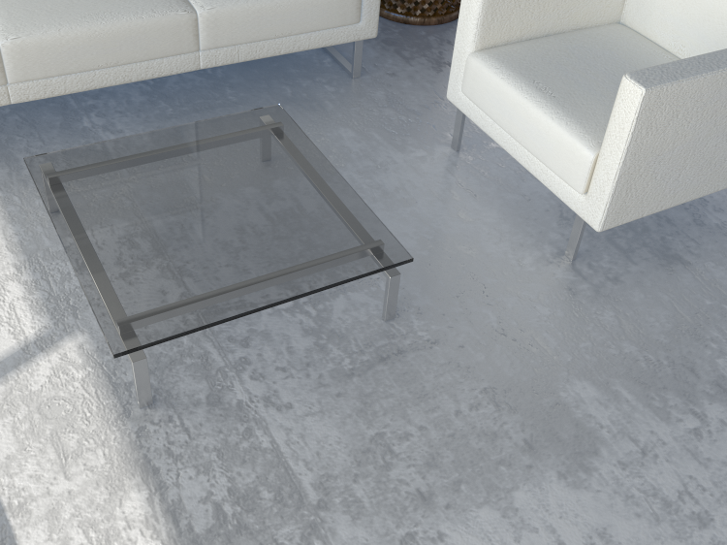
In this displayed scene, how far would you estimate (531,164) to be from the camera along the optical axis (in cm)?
243

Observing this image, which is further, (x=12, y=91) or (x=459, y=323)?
(x=12, y=91)

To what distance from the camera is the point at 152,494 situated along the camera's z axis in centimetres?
178

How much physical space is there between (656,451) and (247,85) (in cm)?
184

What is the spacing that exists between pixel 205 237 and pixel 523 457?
0.91 m

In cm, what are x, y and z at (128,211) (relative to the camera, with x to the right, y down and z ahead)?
(-58, -15, 214)

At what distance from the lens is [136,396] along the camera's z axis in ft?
6.29

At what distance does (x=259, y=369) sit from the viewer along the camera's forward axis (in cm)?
204

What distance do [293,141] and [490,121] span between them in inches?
23.4

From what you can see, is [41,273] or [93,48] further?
[93,48]

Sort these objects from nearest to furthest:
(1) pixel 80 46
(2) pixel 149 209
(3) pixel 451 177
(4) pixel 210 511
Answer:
(4) pixel 210 511, (2) pixel 149 209, (1) pixel 80 46, (3) pixel 451 177

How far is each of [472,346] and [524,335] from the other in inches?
5.8

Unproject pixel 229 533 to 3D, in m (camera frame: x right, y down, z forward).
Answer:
(-0.26, 0.52, 1.72)

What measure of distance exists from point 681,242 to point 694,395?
60cm

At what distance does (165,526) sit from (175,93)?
5.42 feet

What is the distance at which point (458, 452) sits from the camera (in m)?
1.90

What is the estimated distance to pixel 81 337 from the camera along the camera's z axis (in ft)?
6.82

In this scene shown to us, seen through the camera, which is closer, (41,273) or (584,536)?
(584,536)

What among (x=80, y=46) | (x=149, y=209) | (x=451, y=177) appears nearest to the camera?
(x=149, y=209)

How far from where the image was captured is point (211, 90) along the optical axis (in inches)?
116

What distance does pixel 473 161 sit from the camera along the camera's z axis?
108 inches

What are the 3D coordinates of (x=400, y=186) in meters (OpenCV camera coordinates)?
(0.11, -0.26, 2.62)

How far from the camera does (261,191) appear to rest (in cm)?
224
